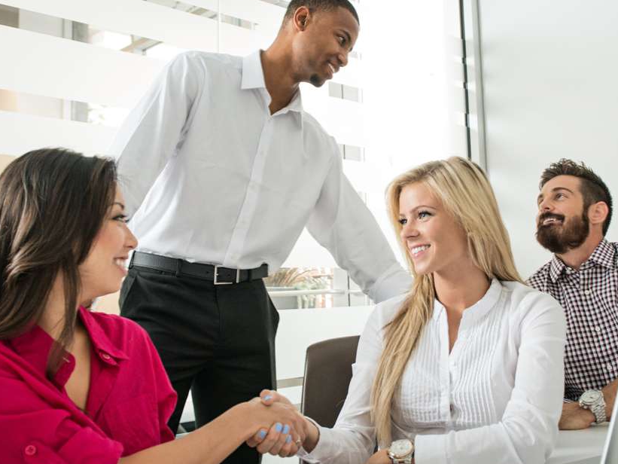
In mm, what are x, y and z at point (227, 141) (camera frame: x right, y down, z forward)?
(-239, -269, 2202)

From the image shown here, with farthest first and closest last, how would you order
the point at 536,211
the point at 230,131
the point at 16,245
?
the point at 536,211 > the point at 230,131 > the point at 16,245

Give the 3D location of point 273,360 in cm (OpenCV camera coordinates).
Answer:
(-10, 37, 216)

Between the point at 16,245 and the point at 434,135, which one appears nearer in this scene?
the point at 16,245

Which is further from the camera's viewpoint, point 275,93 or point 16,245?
point 275,93

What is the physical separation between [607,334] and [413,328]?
930 millimetres

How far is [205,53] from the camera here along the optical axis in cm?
222

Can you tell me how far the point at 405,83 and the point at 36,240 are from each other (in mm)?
2443

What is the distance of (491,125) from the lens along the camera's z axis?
347 cm

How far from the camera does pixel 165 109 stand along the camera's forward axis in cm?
206

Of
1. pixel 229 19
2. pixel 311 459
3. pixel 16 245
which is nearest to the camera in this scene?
pixel 16 245

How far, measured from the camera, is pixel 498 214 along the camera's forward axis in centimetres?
181

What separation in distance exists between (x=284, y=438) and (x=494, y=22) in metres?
2.73

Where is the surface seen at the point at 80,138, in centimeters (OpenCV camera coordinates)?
(-69, -28, 227)

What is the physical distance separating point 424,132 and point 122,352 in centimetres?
236

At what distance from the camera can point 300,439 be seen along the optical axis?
4.52ft

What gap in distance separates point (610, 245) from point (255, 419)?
1644 millimetres

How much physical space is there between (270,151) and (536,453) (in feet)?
4.23

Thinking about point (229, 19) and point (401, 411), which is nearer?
point (401, 411)

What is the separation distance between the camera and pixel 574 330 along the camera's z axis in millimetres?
2357

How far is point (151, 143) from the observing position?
2.03 m

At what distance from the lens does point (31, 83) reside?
2170 millimetres

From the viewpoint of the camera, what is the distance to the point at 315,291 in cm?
292
